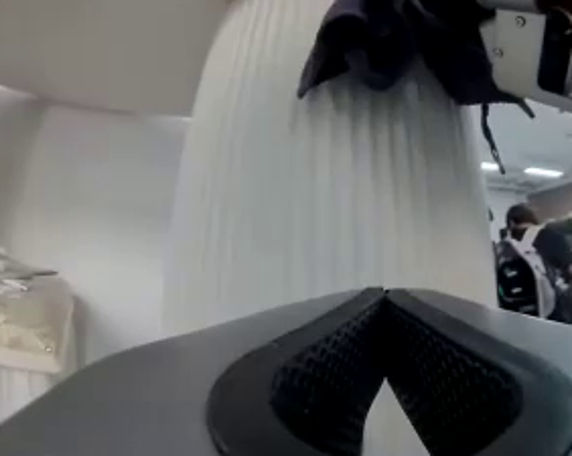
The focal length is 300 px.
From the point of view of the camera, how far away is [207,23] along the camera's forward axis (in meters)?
0.295

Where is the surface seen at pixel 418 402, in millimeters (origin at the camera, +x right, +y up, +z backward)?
(40, -61, -96)

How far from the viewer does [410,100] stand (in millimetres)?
168

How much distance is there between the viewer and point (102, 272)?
0.564 m

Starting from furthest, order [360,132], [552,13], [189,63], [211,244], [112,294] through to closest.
[112,294] → [189,63] → [211,244] → [360,132] → [552,13]

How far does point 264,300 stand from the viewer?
18.2 centimetres

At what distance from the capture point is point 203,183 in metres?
0.207

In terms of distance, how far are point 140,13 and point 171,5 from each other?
0.046 meters

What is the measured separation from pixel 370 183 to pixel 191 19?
282 millimetres

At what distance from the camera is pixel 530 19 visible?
0.085 metres

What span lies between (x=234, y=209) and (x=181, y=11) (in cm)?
24.7

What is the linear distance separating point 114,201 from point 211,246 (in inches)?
18.55

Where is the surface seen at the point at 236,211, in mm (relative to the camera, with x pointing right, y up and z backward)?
(-29, 9, -189)

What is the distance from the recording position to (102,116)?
1.910 feet

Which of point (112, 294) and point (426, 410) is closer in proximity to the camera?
point (426, 410)

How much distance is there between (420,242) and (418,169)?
0.044 meters

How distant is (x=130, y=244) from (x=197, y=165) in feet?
1.419

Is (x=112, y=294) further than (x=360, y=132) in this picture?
Yes

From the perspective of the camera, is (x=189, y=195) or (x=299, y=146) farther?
(x=189, y=195)

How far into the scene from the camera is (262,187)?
0.593 ft

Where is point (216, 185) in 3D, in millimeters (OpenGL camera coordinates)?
(-44, 26, -199)

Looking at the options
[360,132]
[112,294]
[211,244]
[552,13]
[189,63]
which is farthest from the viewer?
[112,294]

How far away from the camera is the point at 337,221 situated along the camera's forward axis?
0.168 m
